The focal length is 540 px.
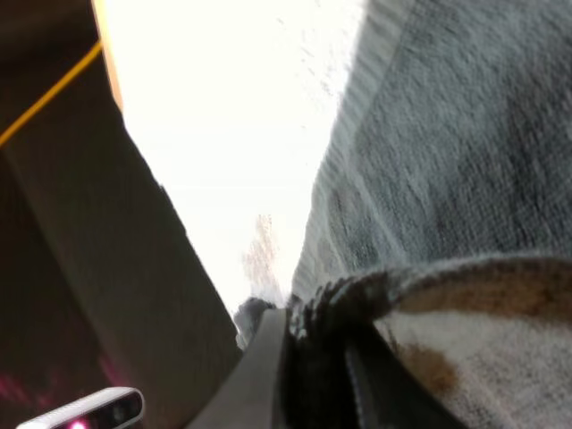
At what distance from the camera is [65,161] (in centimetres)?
104.3

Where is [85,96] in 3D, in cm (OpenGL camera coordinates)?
(-39.1, 24.0, -103.6)

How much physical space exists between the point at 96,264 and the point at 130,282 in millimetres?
73

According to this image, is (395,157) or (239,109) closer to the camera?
(395,157)

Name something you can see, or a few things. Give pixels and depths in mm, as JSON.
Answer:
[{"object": "towel", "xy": [447, 161], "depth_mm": 177}]

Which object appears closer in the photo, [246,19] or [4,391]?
[246,19]

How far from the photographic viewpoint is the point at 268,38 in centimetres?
25.9

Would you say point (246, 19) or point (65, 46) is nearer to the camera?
point (246, 19)

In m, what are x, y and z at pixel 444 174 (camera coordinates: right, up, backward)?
(0.050, 0.016, -0.181)

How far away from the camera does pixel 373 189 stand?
0.741 ft

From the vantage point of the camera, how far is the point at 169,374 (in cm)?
111.5

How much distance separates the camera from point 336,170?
0.246m

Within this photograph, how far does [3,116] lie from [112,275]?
360mm

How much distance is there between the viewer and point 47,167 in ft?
3.413

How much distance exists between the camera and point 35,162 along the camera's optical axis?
1036 mm

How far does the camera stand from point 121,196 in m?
1.067

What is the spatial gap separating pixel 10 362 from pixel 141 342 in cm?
24.4

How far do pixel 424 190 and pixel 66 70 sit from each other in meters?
0.985
